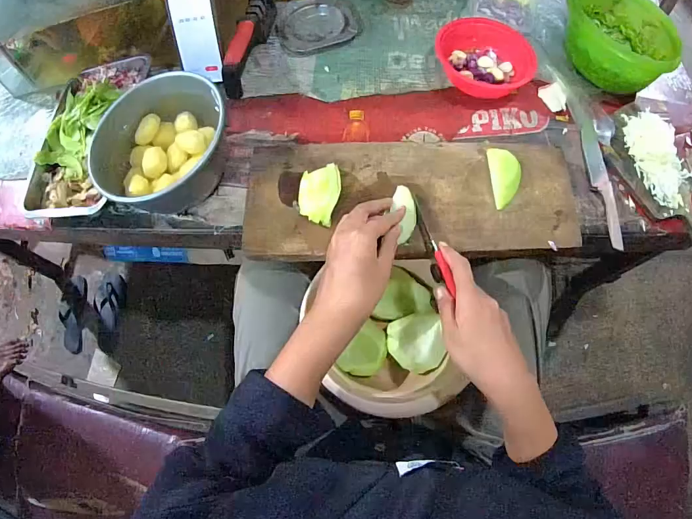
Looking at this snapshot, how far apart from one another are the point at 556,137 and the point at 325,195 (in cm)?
35.6

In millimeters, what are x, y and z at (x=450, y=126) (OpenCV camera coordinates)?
(148, -188, 543)

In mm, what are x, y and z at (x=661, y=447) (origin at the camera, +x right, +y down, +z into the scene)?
(573, 376, 525)

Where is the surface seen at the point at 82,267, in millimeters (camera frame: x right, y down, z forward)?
(-950, 53, 1237)

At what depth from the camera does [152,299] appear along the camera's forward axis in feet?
3.878

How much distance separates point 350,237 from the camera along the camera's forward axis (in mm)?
397

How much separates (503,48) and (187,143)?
49.5cm

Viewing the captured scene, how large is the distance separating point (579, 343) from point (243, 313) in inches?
38.88

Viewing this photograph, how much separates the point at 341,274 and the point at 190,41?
42.9cm

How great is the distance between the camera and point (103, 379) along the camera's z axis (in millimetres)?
1123

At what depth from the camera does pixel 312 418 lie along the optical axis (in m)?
0.399

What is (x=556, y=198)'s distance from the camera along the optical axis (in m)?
0.465

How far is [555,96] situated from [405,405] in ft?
1.601

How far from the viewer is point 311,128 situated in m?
0.556

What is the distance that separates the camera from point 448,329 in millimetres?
387

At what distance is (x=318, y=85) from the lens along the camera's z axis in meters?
0.572

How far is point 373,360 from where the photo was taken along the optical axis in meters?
0.533

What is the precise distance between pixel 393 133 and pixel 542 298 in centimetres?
30.7
